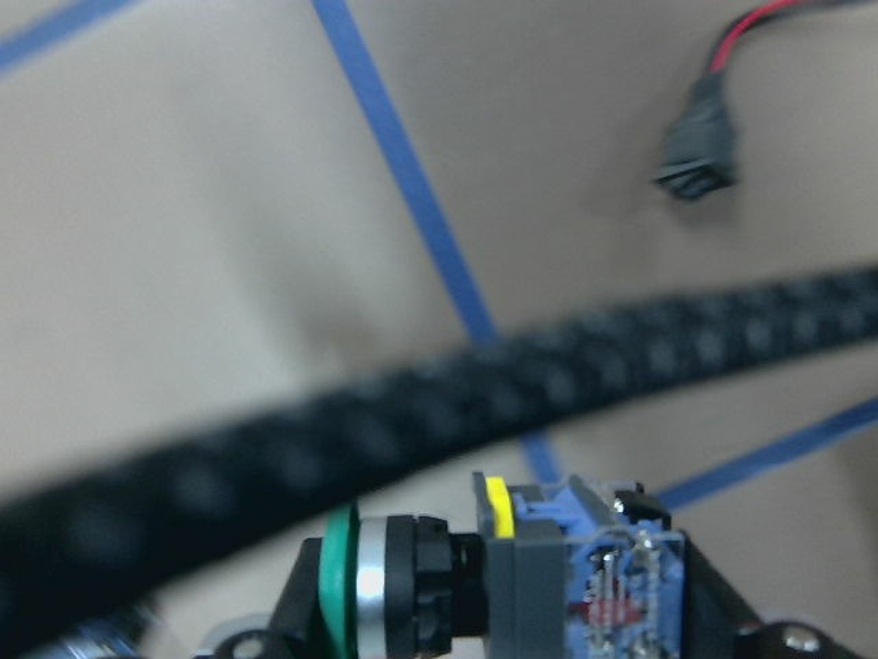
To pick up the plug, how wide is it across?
Approx. 2.0 centimetres
